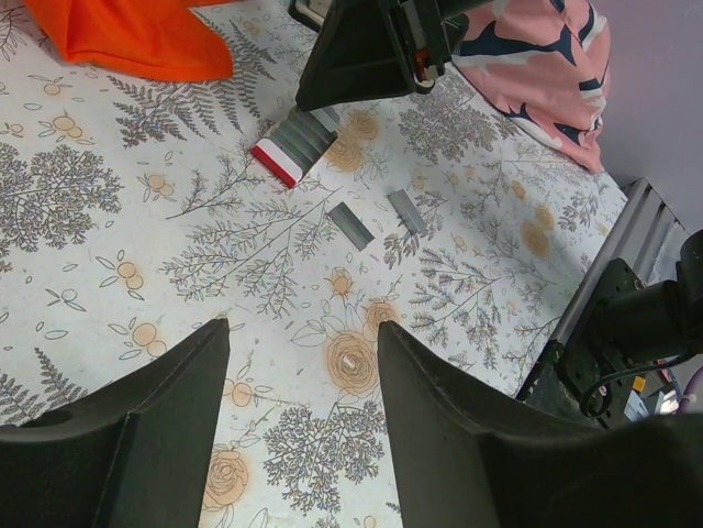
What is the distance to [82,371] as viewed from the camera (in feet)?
0.70

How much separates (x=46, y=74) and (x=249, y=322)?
0.19 meters

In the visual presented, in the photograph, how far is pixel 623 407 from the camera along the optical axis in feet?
1.39

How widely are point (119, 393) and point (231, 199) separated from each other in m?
0.23

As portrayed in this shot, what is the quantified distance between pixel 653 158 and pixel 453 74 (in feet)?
1.10

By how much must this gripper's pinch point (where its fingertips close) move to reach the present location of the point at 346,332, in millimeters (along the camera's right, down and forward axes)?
(11, 24, 159)

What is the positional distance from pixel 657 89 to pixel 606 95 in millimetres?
55

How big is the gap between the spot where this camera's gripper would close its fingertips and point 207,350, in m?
0.04

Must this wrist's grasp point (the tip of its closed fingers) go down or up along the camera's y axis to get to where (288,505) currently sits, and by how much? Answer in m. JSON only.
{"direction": "down", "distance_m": 0.106}

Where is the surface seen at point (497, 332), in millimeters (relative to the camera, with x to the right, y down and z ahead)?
(115, 55, 388)

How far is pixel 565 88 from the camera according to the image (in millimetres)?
519

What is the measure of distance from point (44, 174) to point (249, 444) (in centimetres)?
18.2

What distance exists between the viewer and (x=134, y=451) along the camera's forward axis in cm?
6.8

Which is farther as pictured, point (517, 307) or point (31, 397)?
point (517, 307)

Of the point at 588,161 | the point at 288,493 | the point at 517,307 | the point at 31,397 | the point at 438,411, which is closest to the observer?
the point at 438,411

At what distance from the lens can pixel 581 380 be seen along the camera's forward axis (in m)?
0.41

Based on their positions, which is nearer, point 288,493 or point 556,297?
point 288,493

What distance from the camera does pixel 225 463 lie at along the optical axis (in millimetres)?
234

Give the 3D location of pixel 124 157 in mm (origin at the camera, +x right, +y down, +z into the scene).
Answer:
(-135, -63, 270)

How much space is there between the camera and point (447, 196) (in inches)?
16.76

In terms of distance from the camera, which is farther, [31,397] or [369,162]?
[369,162]

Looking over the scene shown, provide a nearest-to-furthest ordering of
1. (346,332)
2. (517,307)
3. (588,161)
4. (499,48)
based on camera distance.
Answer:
(346,332) → (517,307) → (499,48) → (588,161)

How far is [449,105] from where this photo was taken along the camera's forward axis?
0.49 m

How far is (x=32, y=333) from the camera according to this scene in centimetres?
20.8

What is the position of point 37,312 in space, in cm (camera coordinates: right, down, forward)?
(-15.0, 2.3, 21.3)

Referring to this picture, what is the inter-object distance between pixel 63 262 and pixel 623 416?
44.5cm

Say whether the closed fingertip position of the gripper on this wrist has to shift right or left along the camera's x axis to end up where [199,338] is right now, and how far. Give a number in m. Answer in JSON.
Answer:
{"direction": "left", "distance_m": 0.025}
